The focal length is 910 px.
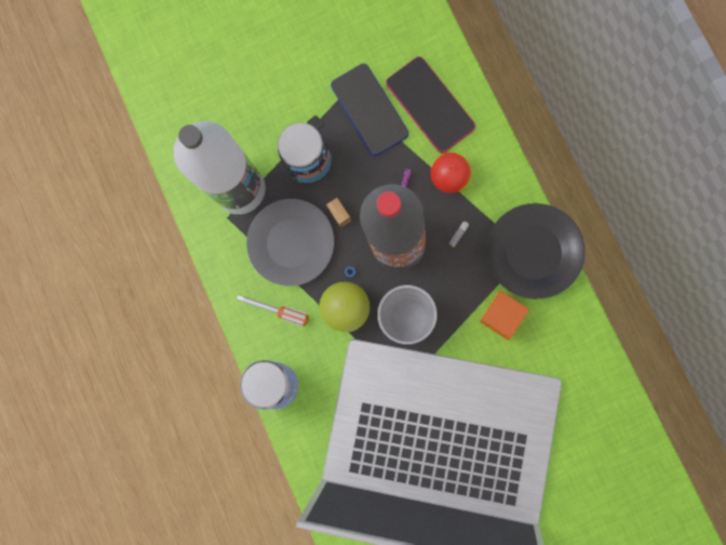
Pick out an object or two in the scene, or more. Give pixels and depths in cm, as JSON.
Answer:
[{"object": "bottle", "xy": [218, 167], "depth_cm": 127.1}, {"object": "screwdriver", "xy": [280, 311], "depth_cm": 146.4}, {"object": "cube", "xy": [503, 316], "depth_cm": 140.2}, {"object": "cup", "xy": [406, 315], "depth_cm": 146.3}]

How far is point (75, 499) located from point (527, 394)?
125.1 centimetres

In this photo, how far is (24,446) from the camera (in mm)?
2191

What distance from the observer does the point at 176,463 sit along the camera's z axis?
2156 millimetres

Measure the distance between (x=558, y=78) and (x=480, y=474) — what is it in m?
0.982

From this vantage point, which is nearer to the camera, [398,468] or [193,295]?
[398,468]

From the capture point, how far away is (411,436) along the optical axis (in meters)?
1.428

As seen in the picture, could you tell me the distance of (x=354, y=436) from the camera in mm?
1436

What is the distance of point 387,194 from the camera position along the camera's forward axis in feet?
3.869

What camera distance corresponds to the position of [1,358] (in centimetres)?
222.6

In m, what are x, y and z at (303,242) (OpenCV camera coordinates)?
(-0.099, -0.049, 1.494)

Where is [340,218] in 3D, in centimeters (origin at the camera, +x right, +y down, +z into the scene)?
(-3.6, -8.6, 146.6)

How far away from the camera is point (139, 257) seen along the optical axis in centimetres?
223.3

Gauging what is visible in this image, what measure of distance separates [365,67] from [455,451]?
646mm

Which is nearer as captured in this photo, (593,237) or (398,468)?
(398,468)

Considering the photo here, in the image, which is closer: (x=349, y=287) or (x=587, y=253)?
(x=349, y=287)

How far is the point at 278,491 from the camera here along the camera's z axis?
2127mm

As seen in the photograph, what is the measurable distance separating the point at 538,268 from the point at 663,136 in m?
0.340
